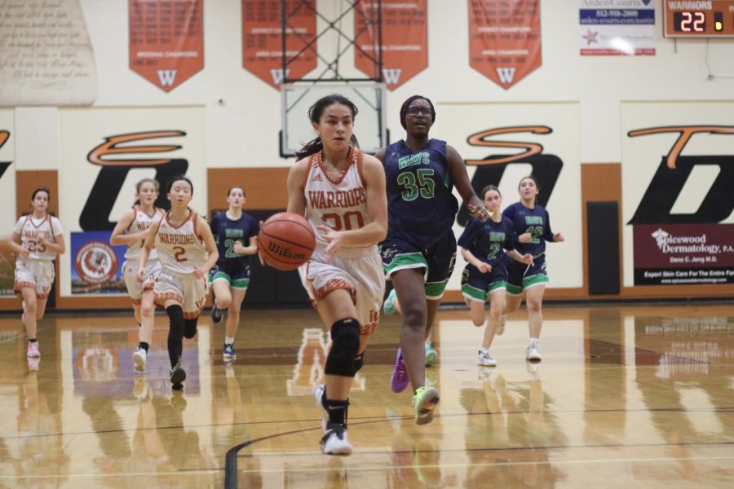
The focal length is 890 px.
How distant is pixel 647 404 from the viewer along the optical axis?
235 inches

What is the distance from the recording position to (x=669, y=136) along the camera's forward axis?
1764cm

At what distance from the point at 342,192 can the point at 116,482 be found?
5.79 ft

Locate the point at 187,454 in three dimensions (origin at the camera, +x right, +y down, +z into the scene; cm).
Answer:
(-95, 111, 475)

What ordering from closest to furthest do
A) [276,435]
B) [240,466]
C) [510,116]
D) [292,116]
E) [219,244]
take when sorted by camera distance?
[240,466], [276,435], [219,244], [292,116], [510,116]

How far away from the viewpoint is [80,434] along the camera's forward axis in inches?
212

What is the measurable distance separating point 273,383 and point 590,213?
11.3 meters

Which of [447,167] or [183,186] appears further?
[183,186]

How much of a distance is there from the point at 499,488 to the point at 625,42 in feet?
50.5

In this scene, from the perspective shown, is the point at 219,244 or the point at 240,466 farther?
the point at 219,244

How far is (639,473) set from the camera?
159 inches

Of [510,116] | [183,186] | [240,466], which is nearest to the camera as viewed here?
[240,466]

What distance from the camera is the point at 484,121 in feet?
57.5

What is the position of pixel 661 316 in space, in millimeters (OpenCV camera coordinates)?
(4694, 1152, 14281)

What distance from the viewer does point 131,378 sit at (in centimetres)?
819

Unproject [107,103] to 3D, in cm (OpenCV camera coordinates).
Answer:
(-496, -270, 1708)

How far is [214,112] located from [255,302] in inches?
147

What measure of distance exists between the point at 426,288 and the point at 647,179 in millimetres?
13028

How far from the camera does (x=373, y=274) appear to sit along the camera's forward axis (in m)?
4.66

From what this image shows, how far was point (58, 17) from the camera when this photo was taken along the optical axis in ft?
55.6

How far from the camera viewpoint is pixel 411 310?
201 inches

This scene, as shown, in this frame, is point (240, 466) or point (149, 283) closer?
point (240, 466)

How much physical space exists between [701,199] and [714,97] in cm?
204
